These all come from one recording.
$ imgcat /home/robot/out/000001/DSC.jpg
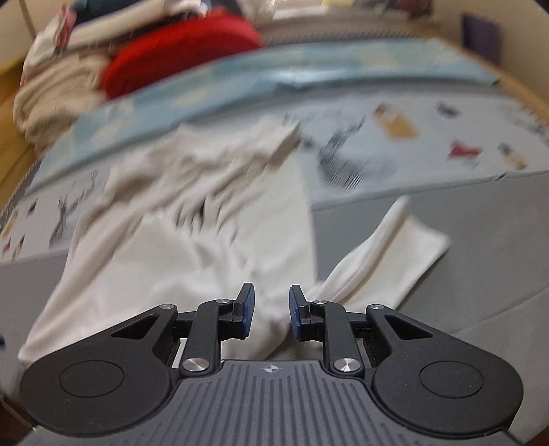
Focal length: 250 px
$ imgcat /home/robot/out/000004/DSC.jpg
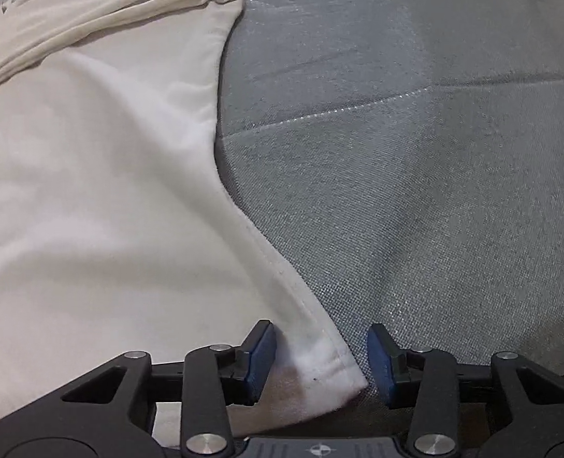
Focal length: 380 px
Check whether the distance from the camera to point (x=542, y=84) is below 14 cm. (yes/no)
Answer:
No.
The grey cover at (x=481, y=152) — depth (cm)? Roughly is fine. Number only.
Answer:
19
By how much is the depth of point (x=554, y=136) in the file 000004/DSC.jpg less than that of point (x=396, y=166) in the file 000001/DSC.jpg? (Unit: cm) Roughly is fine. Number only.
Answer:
16
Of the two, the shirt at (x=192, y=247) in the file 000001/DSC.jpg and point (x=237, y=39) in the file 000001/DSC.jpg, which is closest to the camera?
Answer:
shirt at (x=192, y=247) in the file 000001/DSC.jpg
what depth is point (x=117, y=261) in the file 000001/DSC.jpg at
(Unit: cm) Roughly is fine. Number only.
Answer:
30
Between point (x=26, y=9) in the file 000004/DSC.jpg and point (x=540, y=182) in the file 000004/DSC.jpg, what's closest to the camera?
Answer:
point (x=540, y=182) in the file 000004/DSC.jpg
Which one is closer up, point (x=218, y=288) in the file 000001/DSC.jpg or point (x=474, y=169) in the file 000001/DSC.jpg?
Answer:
point (x=218, y=288) in the file 000001/DSC.jpg
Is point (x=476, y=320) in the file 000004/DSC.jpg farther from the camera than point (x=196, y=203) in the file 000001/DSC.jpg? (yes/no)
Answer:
No.
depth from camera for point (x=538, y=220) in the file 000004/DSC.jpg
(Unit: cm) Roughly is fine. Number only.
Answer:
17
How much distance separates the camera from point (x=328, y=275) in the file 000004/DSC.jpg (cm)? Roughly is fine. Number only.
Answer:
18
